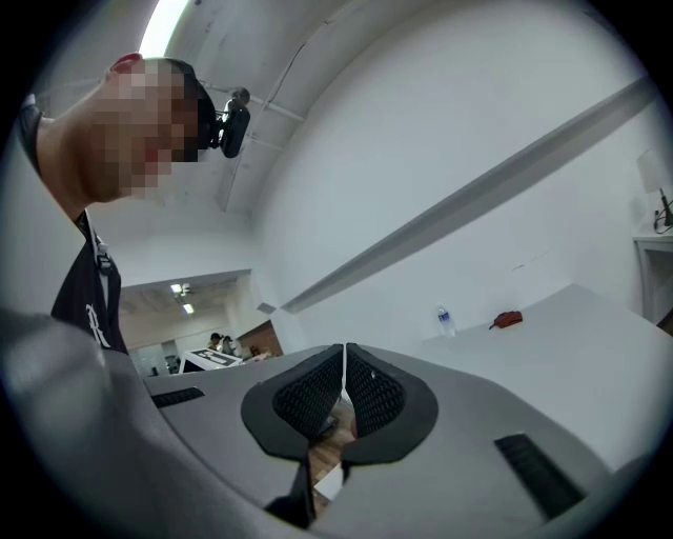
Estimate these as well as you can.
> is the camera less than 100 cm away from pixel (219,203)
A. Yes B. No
B. No
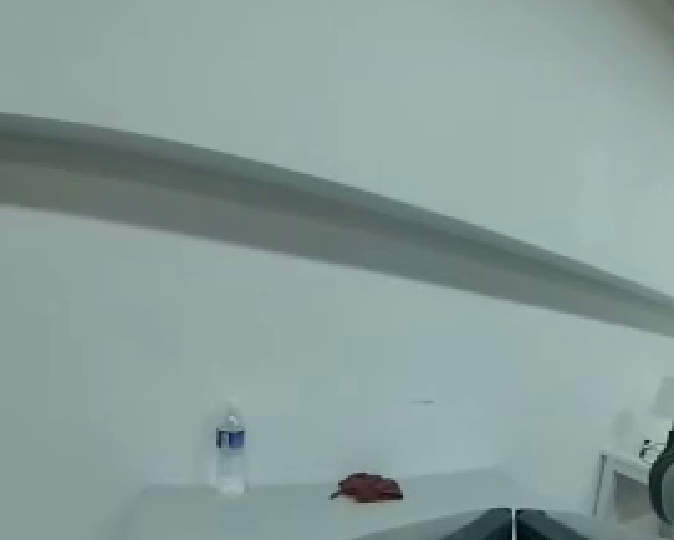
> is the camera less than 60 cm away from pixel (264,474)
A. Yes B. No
B. No
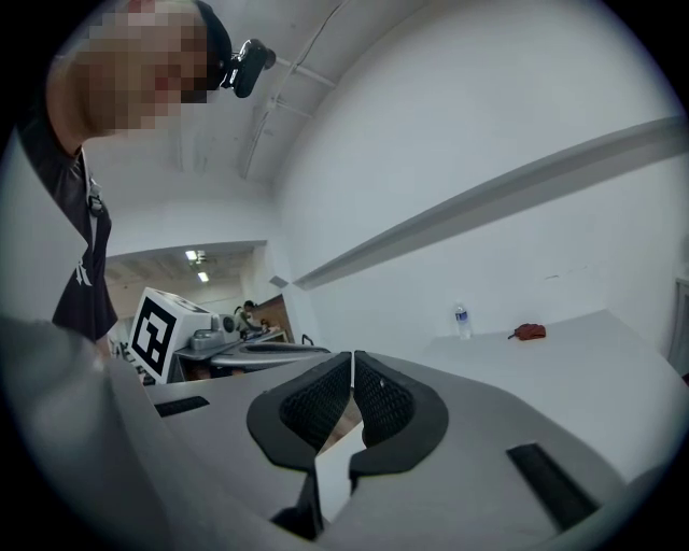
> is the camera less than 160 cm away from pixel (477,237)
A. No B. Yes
B. Yes
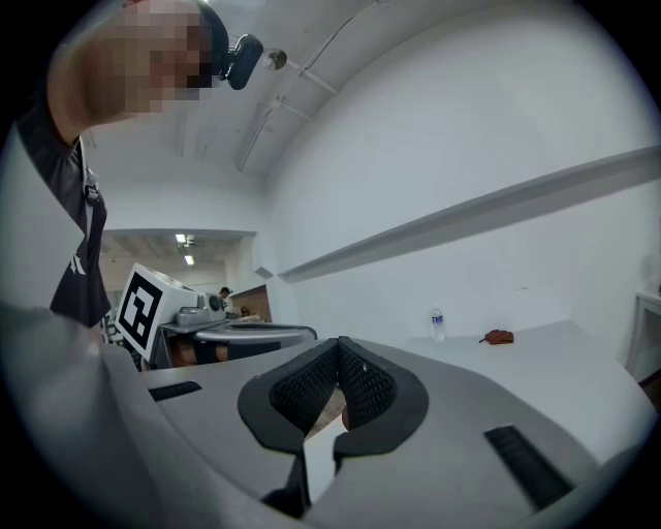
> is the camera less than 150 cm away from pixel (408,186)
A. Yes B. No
A. Yes
